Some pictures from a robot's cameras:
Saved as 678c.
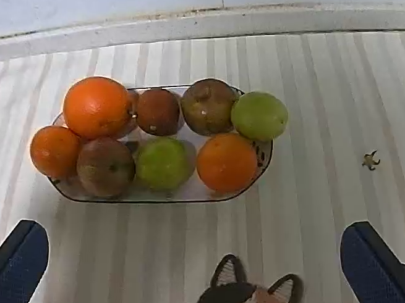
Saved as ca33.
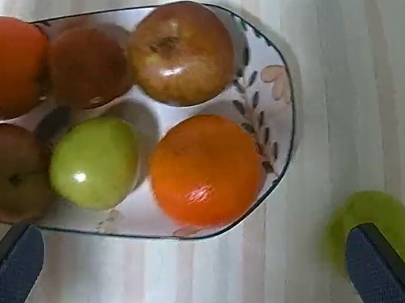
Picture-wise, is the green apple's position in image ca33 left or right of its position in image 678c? left
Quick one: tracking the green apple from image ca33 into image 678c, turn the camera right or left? right
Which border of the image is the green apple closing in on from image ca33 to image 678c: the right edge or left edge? right edge
